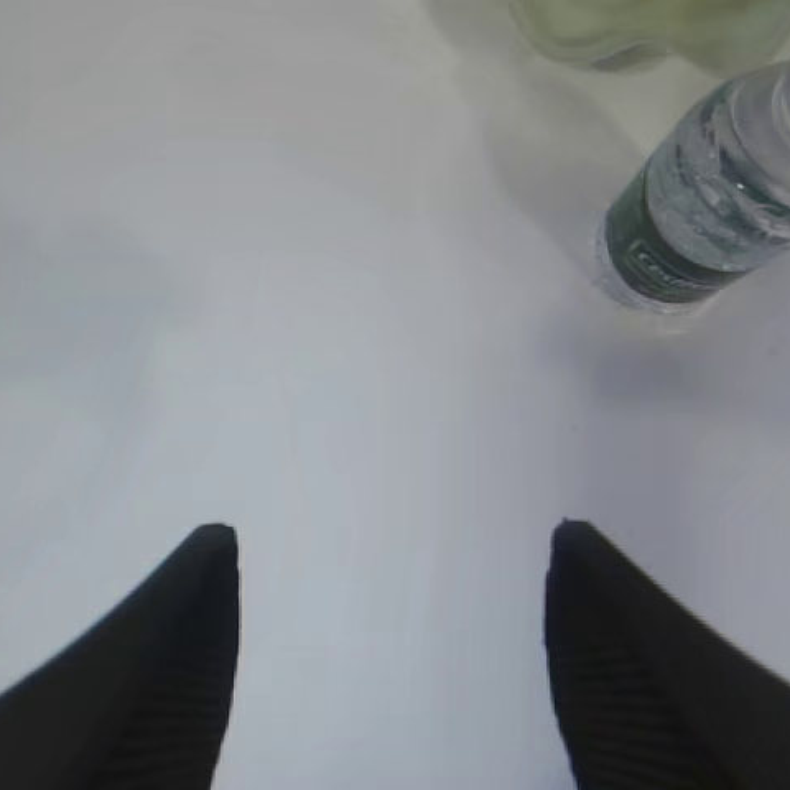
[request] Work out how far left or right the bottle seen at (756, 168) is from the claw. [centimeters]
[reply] 11.3 centimeters to the right
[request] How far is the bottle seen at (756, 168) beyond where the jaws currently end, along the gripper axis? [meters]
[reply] 0.156 meters
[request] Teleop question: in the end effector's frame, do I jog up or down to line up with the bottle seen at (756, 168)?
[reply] up
